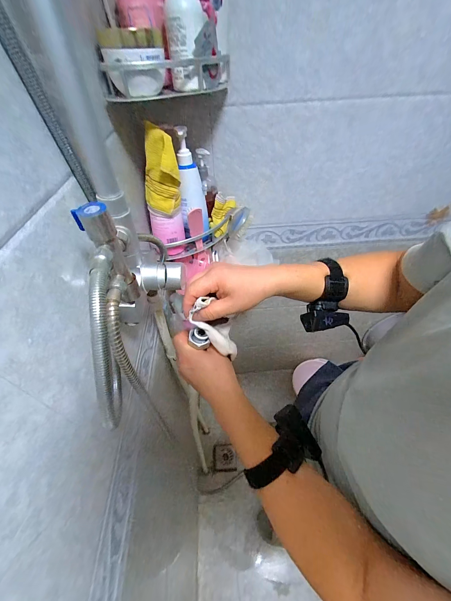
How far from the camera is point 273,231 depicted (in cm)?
74.5

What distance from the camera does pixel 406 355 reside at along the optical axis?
26.2 centimetres

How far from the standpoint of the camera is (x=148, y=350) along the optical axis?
515 millimetres

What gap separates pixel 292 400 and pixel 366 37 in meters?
1.284

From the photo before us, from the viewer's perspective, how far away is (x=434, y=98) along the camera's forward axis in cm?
47.6

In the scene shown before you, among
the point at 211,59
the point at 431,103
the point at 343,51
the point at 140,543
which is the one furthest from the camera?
the point at 140,543

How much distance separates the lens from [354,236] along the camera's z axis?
0.776 meters

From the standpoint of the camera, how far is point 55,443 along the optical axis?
8.84 inches

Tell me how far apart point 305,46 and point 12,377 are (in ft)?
1.940

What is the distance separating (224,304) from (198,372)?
0.103 m

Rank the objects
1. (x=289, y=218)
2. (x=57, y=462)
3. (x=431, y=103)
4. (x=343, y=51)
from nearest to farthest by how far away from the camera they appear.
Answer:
(x=57, y=462) < (x=343, y=51) < (x=431, y=103) < (x=289, y=218)

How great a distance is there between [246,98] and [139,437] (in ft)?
2.123

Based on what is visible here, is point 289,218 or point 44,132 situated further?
point 289,218

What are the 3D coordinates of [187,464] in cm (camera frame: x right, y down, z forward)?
(-16.4, 71.4, 105.9)

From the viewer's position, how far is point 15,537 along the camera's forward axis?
174 millimetres

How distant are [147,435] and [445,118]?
0.865 m

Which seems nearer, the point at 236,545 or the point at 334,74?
the point at 334,74

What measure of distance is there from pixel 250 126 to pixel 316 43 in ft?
0.522

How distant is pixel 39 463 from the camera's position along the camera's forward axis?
20.3cm

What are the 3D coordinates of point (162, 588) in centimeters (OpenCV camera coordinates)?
(-21.7, 98.6, 82.9)

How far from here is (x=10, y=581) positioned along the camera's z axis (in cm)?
16.9

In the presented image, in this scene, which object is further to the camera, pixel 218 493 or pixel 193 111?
pixel 218 493

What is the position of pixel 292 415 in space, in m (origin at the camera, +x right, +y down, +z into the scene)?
(0.095, 0.163, 0.344)
